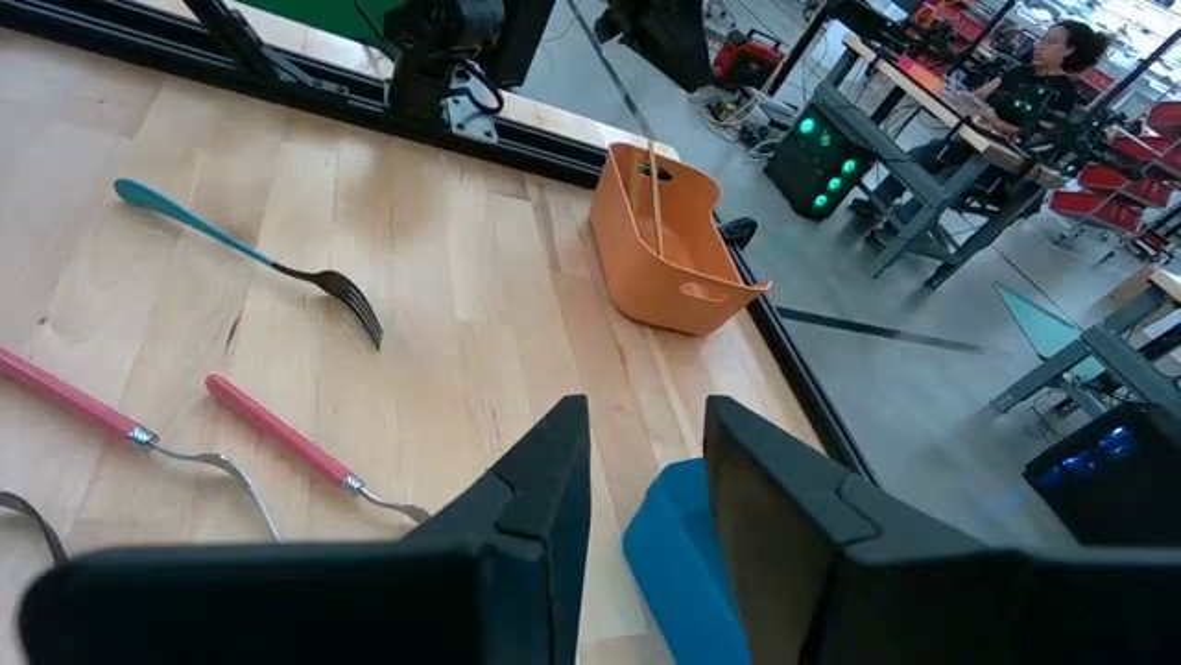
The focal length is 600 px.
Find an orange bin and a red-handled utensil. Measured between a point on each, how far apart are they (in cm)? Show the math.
Orange bin: pixel (678, 289), depth ≈ 51.5 cm
Red-handled utensil: pixel (227, 394), depth ≈ 32.4 cm
Offset in the image plane ≈ 28.2 cm
Depth offset = 51.5 - 32.4 = 19.1 cm
Straight-line distance = sqrt(offset in the image plane^2 + depth offset^2) = sqrt(28.2^2 + 19.1^2) = 34.1 cm
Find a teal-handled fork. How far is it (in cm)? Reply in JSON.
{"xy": [133, 191], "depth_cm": 39.1}
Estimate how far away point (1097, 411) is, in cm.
274.4
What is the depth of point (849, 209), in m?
3.852
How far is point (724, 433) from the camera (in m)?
0.093
